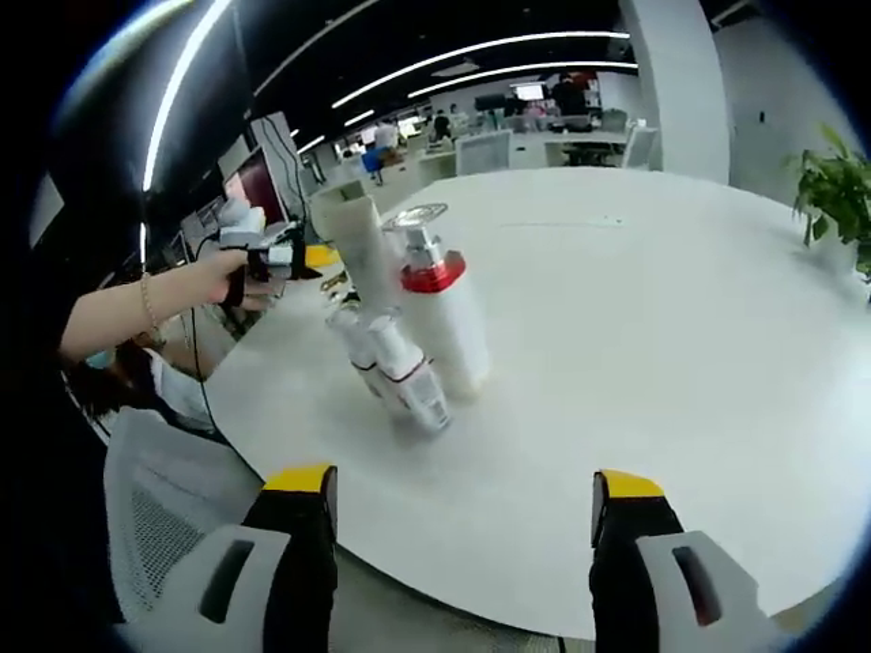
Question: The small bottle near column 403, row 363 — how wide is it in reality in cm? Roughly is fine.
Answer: 3 cm.

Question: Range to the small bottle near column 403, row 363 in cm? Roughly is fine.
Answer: 18 cm.

